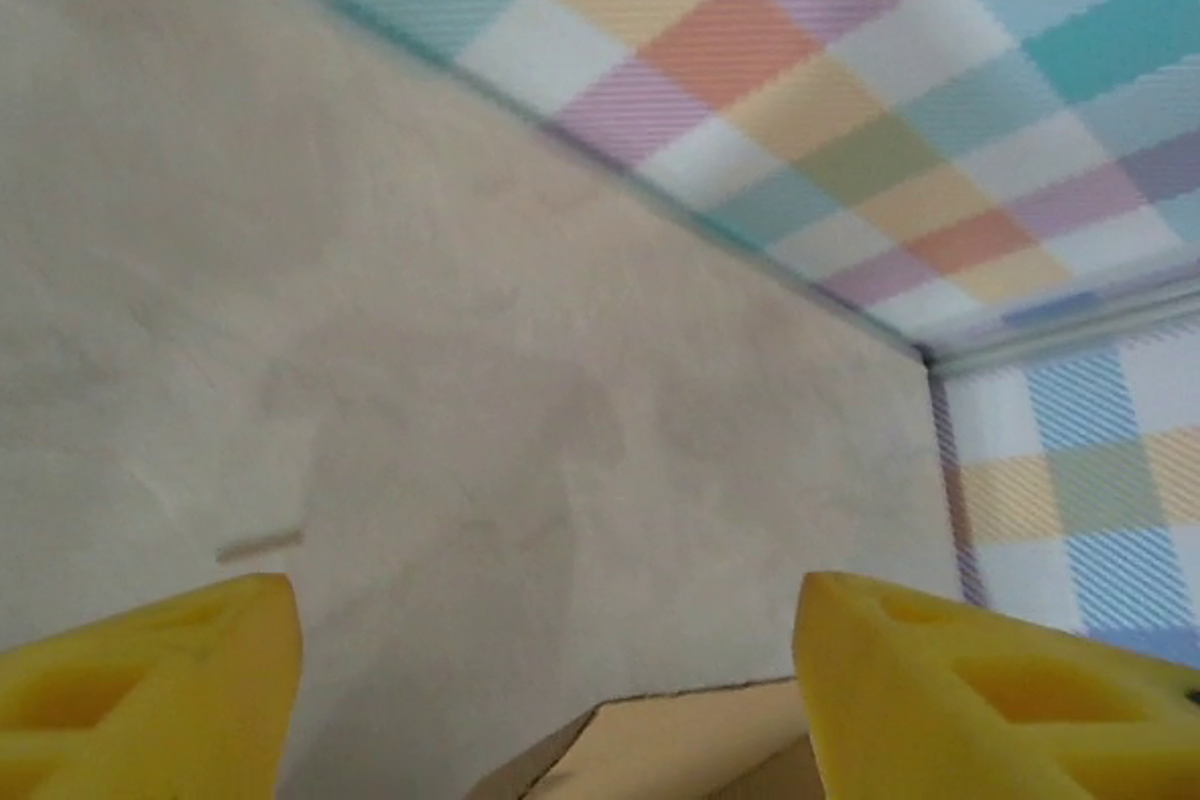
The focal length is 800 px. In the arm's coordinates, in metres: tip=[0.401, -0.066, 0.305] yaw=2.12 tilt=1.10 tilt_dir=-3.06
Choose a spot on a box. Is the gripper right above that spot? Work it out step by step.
Box: at (713, 750)
Going straight down, the gripper lands at: (15, 684)
Error right in the picture ≈ 0.151 m
Error up in the picture ≈ -0.020 m
Picture right, in the arm's axes = (cos(yaw), sin(yaw)) = (cos(2.12), sin(2.12)) = (-0.522, 0.853)
Picture up, in the arm's axes = (-sin(yaw), cos(yaw)) = (-0.853, -0.522)
Move = error right × picture right + error up × picture up = 0.151 × (-0.522, 0.853) + (-0.020) × (-0.853, -0.522) = (-0.062, 0.139) m
New position = tip + move = (0.401, -0.066) + (-0.062, 0.139) = (0.339, 0.073) m
Length of the move = √((-0.062)² + 0.139²) = 0.152 m
Lined up (within 0.02 m)? 0.152 ≥ 0.02, so no
